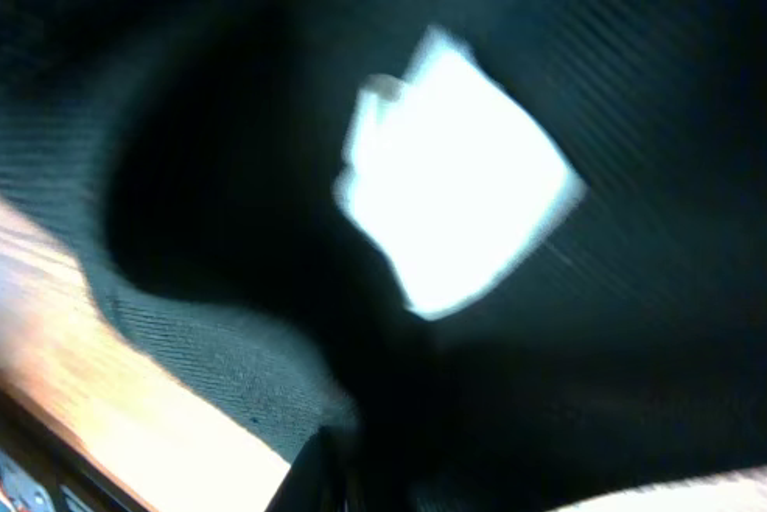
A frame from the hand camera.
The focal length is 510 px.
Please report the left/right offset of the black fabric near (633,371) from the gripper.
(A) left: 5.9 cm
(B) right: 5.9 cm
B

Point the gripper at the black fabric near (633,371): going by the camera picture, up or down?
(A) up
(B) down
A

Estimate how much forward motion is left before the fingertips draw even with the black fabric near (633,371). Measure in centimeters.
1.1 cm

